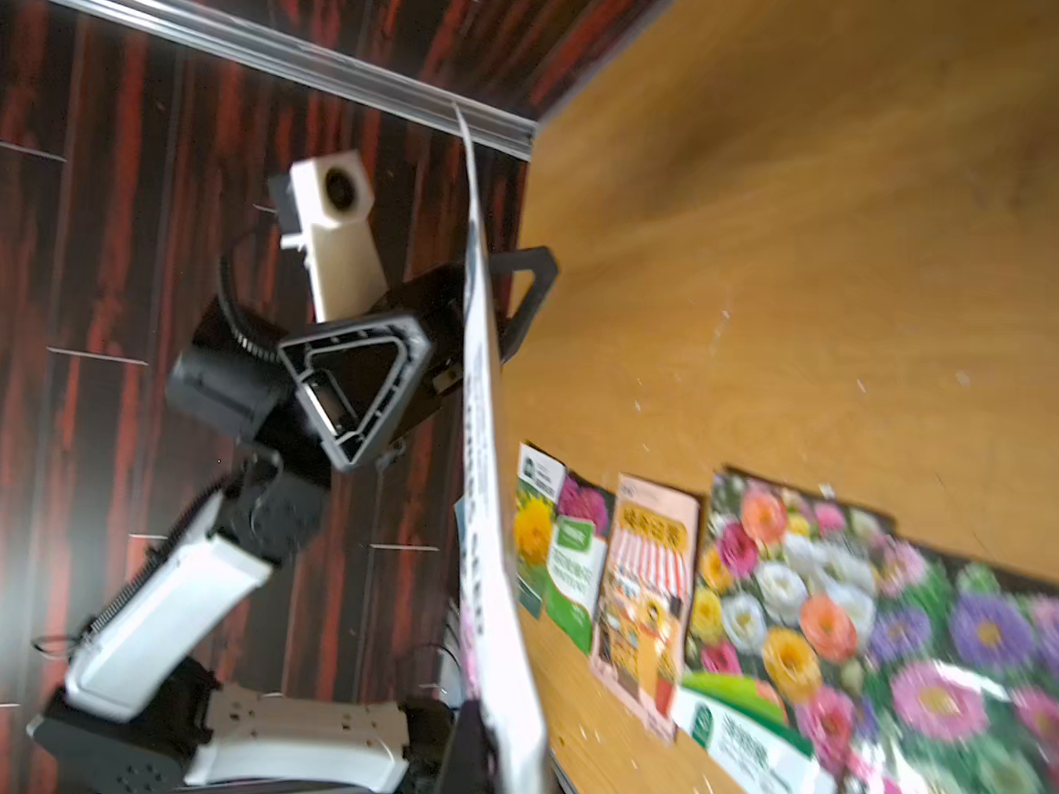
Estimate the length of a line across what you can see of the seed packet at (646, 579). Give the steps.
Actual size ≈ 17.4 cm
Edge pixels: (630, 708), (658, 485)
Apparent size = √((658 - 630)² + (708 - 485)²) = 225 px
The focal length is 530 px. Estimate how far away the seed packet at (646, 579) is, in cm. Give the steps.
Distance from the camera = focal length · actual size / apparent size = 530 · 17.4 / 225 = 41.0 cm
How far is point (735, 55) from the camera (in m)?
0.400
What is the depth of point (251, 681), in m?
0.824
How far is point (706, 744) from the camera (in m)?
0.355
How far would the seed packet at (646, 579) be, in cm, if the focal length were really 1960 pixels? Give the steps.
Distance from the camera = focal length · actual size / apparent size = 1960 · 17.4 / 225 = 151.6 cm
